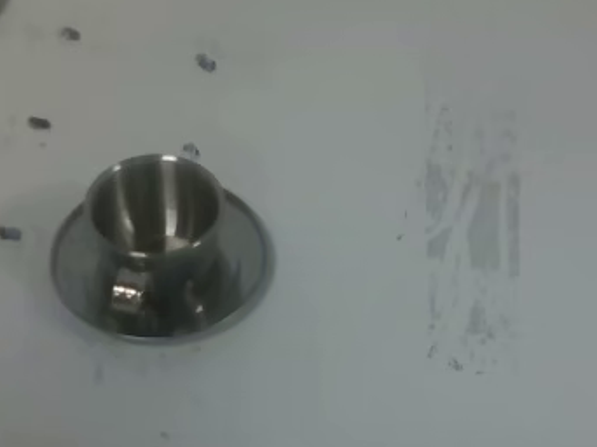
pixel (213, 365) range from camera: 43.4 centimeters.
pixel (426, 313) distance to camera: 45.8 centimeters.
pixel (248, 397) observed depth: 42.4 centimeters.
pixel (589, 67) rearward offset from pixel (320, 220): 9.0 centimeters.
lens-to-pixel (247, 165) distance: 51.7 centimeters.
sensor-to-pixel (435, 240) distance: 48.8 centimeters.
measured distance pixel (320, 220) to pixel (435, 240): 5.4 centimeters.
